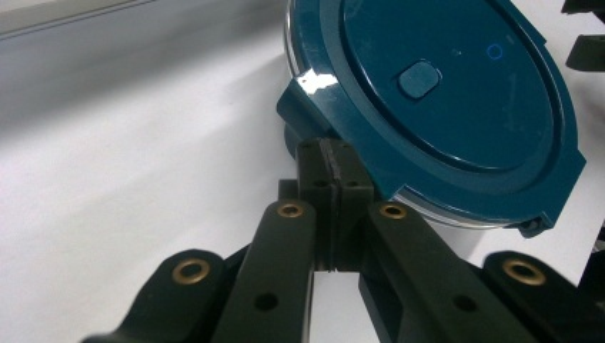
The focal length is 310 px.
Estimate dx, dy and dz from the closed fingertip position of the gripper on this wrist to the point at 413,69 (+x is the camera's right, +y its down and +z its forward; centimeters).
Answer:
(3.4, -3.2, 0.2)

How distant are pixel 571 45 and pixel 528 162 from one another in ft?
1.041

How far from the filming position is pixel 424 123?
10.4 centimetres

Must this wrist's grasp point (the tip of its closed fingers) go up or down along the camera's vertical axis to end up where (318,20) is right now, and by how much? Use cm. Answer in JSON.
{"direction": "up", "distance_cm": 4.7}

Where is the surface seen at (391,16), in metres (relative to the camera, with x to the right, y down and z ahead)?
(0.035, -0.061, 0.121)

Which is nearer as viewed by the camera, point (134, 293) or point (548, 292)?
point (548, 292)

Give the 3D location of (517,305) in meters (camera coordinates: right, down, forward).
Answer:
(0.037, 0.023, 0.053)

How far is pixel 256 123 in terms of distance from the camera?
0.169 m

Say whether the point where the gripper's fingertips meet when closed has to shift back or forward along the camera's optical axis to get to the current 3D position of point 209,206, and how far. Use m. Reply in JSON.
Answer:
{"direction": "forward", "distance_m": 0.037}

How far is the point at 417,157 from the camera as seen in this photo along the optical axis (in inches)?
3.97

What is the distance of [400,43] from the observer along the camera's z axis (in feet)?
0.381

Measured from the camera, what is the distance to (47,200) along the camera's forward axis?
0.123 m

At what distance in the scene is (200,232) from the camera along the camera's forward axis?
5.46 inches

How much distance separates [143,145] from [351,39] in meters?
0.104

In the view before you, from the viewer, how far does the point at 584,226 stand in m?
0.241

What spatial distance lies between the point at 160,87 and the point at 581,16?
1.571 feet

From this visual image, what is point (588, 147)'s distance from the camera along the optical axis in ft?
0.922

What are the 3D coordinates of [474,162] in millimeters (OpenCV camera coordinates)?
(59, -3, 105)

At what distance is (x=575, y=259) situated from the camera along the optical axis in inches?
8.78

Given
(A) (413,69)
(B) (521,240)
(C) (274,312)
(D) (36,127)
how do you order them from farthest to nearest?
(B) (521,240) > (D) (36,127) > (A) (413,69) > (C) (274,312)

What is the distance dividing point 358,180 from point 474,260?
0.152 metres

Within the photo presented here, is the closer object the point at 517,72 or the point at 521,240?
the point at 517,72

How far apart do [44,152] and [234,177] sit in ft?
0.260

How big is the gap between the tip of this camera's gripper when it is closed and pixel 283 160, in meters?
0.061

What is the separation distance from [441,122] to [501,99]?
1.74 inches

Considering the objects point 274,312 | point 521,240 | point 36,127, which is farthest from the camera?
point 521,240
